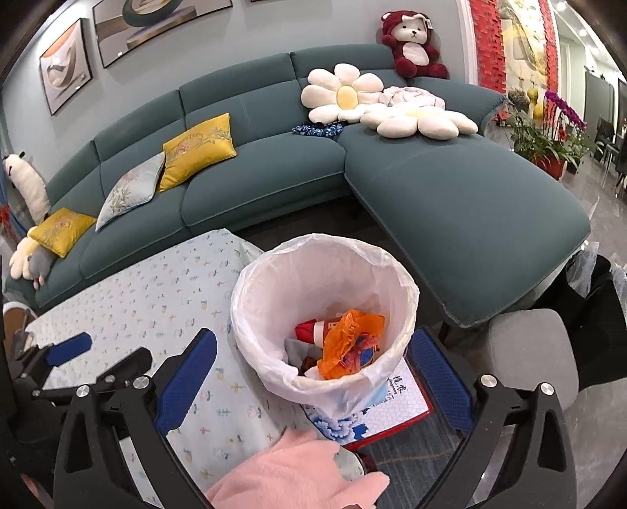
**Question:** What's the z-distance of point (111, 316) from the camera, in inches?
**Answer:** About 16.1 inches

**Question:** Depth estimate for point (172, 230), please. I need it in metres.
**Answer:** About 0.863 metres

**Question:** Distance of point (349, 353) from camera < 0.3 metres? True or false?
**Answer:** False

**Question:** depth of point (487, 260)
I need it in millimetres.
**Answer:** About 412 millimetres

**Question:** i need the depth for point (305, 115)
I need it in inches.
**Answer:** About 47.0 inches

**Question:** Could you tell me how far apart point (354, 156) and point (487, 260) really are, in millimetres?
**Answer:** About 629 millimetres

